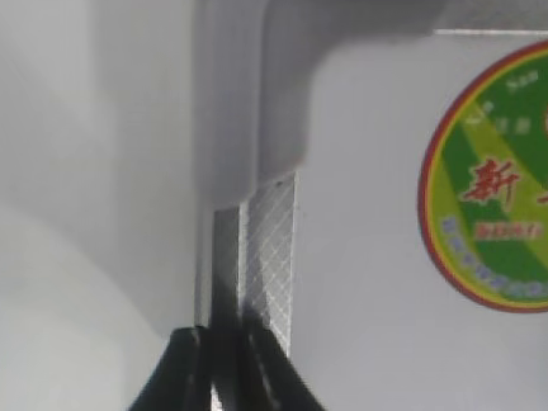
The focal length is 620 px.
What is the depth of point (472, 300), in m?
0.130
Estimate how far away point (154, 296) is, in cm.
12.4
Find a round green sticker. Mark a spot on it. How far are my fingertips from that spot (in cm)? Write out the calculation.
Where the fingertips would meet: pixel (226, 395), depth: about 12.0 cm
Round green sticker: pixel (520, 174), depth: about 12.2 cm
Forward = object depth - fingertip depth = 12.2 - 12.0 = 0.2 cm
Right of the fingertips: about 5.7 cm
Down from the fingertips: about -4.3 cm
Distance = sqrt(forward^2 + right^2 + down^2) = sqrt(0.2^2 + 5.7^2 + (-4.3)^2) = 7.1 cm
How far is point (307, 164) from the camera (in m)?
0.117
